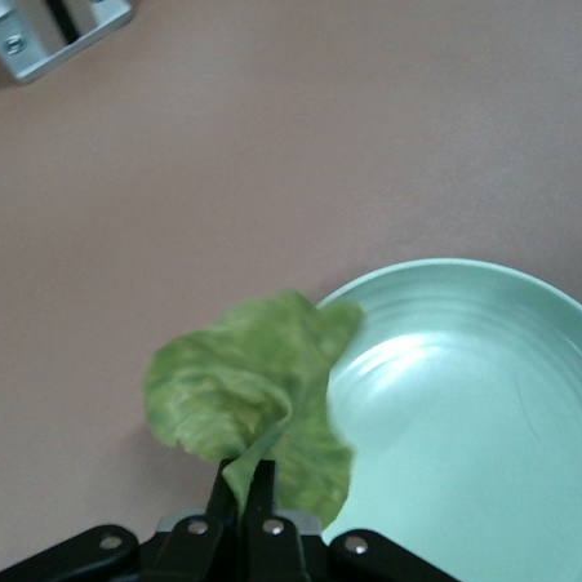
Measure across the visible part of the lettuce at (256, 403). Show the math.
True size: about 6.2 cm
Opposite edges: (143, 391), (328, 411)
Apparent size = sqrt((328 - 143)^2 + (411 - 391)^2) = 186 px
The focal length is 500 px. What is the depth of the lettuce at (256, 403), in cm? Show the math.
Depth = focal length * true size / apparent size = 500 * 6.2 / 186 = 16.7 cm
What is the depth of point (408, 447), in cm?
23.4
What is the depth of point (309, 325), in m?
0.175
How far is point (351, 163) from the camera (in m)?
0.286
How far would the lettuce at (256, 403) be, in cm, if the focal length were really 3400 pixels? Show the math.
Depth = focal length * true size / apparent size = 3400 * 6.2 / 186 = 113.3 cm
